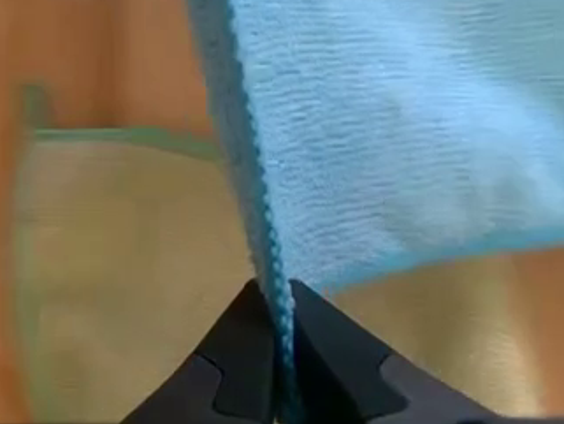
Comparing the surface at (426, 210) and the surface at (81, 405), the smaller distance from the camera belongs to the surface at (426, 210).
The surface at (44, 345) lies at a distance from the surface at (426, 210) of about 15.8 centimetres.
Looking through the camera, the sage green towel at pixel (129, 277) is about 20.9 centimetres away.
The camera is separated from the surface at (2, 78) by 22.0 centimetres.
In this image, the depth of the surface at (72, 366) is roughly 21.9 centimetres.
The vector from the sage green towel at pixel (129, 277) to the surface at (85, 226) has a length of 2.7 centimetres.
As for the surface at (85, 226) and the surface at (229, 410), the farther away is the surface at (85, 226).
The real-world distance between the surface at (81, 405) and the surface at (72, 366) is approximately 1.6 centimetres.
